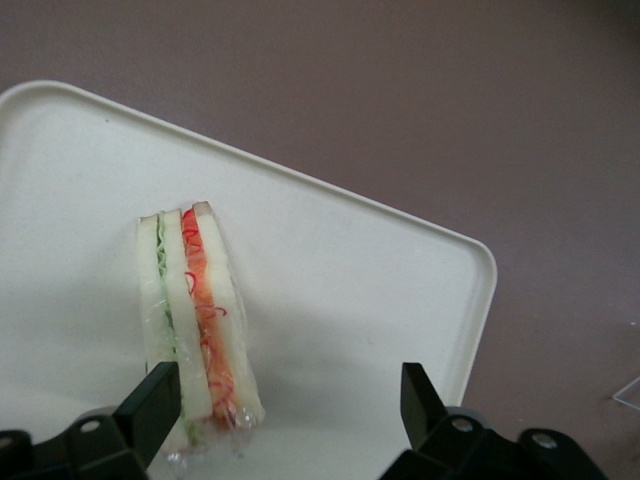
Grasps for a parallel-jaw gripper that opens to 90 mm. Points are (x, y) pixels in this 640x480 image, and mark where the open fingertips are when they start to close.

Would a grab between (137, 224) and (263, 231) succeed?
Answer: No

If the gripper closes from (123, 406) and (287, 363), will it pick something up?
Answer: Yes

